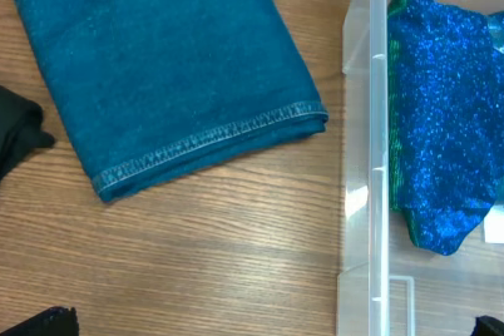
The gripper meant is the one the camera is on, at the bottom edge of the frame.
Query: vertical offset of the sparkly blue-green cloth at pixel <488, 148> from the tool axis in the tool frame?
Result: down by 7 cm
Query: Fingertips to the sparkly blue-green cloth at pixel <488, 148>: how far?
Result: 37 cm
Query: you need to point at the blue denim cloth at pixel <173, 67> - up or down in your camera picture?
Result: up
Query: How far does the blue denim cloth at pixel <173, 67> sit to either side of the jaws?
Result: left by 8 cm
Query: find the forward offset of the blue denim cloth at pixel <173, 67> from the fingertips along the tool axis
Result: 28 cm
